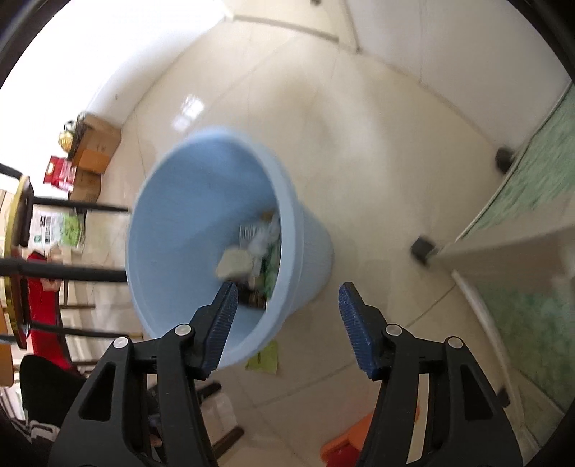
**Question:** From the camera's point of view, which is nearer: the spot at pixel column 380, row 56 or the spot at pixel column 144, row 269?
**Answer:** The spot at pixel column 144, row 269

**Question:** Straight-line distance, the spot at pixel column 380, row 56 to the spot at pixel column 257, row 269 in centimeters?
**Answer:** 59.5 centimetres

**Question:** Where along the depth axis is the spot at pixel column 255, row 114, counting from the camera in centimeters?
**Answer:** 54.8 centimetres

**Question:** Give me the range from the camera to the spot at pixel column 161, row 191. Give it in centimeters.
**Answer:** 27.0 centimetres

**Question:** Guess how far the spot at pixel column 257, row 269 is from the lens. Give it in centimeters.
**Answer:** 40.8 centimetres

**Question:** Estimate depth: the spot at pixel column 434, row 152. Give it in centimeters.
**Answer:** 35.1 centimetres

